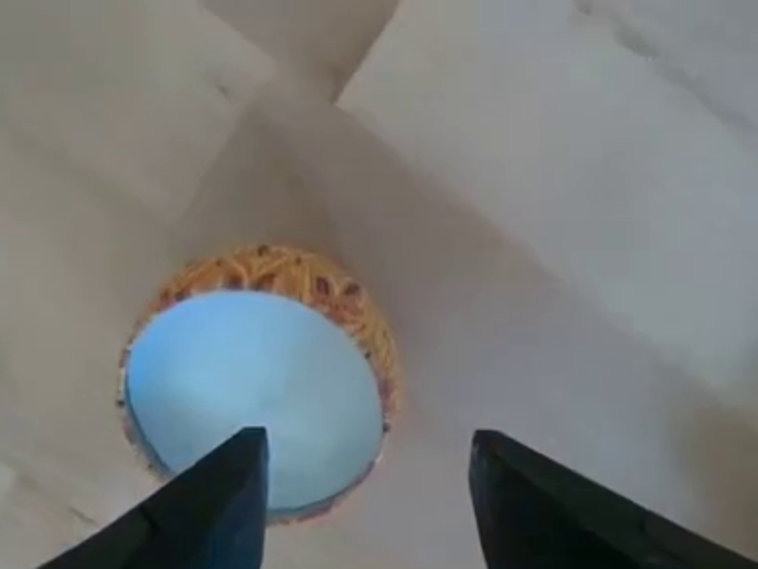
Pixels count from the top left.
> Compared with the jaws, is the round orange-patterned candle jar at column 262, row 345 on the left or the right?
left
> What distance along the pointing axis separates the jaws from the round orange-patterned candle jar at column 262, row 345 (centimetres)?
2.5 cm
